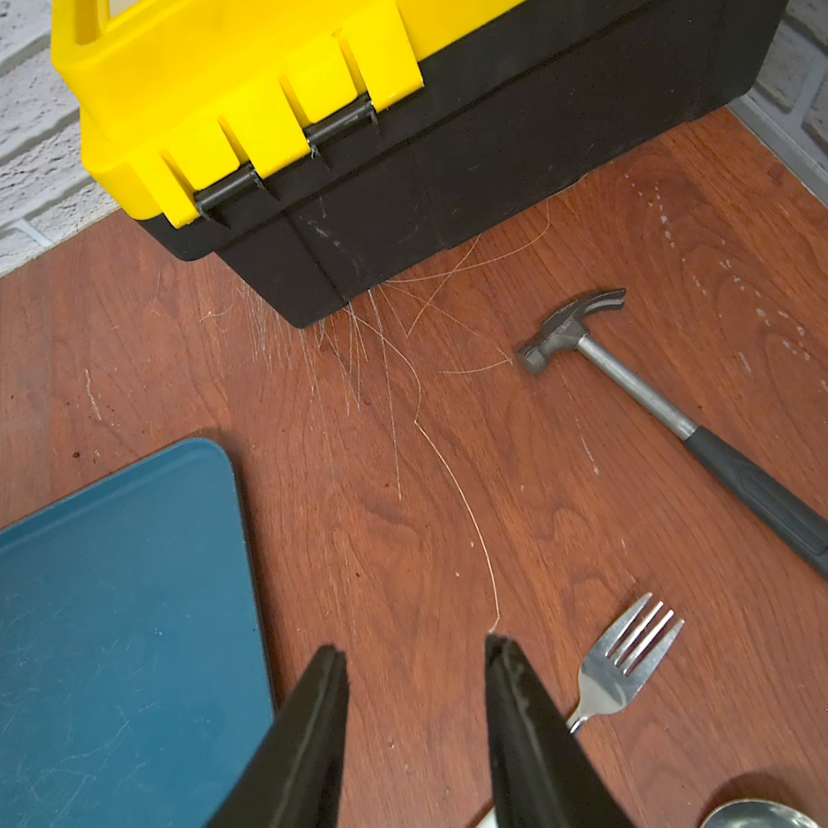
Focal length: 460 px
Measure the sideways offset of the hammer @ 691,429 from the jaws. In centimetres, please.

Maybe 13.0 centimetres to the right.

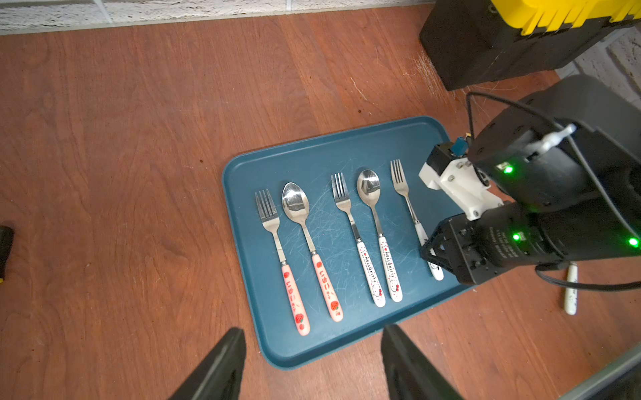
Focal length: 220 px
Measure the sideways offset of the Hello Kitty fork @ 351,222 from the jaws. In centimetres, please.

Maybe 5.0 centimetres to the right.

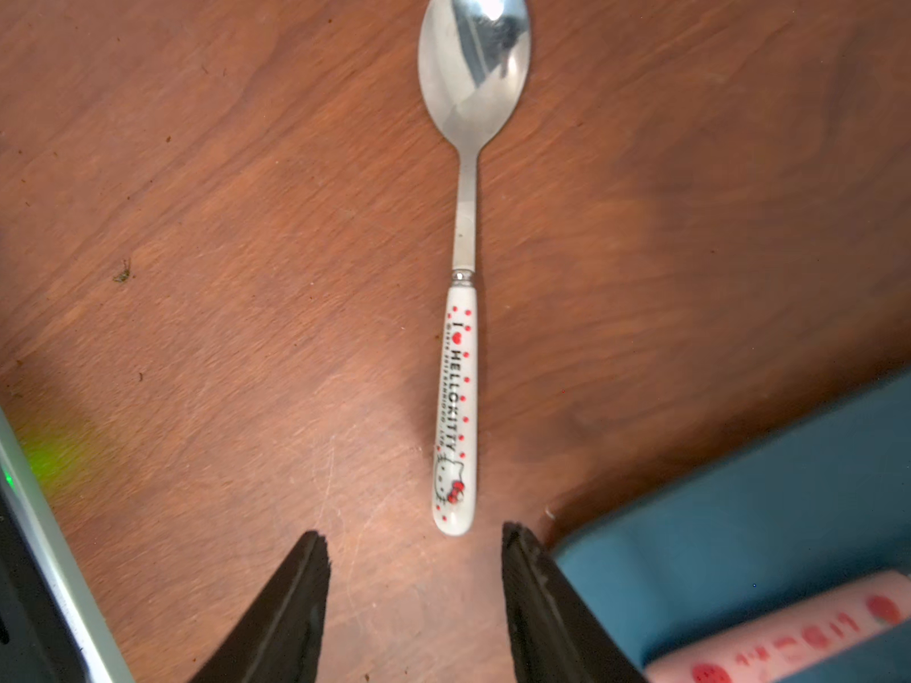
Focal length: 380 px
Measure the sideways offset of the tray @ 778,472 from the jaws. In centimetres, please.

Maybe 11.4 centimetres to the right.

